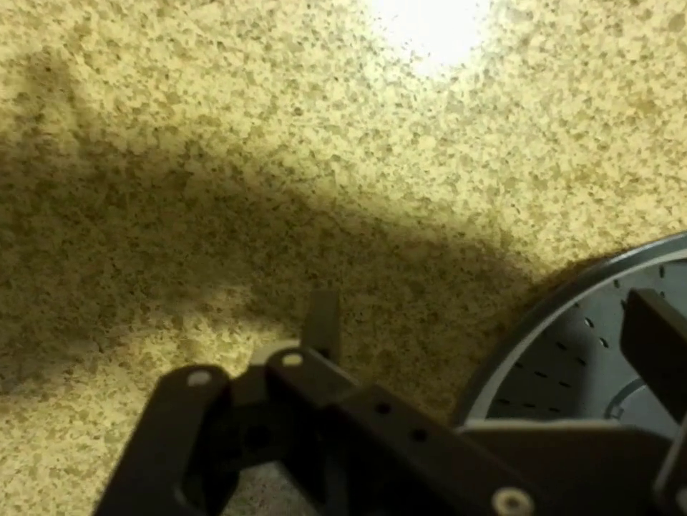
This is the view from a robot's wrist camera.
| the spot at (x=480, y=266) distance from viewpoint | 29.5 cm |
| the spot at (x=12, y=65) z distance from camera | 30.4 cm |
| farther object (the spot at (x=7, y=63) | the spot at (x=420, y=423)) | The spot at (x=7, y=63) |
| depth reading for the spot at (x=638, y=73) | 26.3 cm |
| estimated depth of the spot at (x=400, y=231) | 29.6 cm |
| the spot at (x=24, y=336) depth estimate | 33.7 cm |
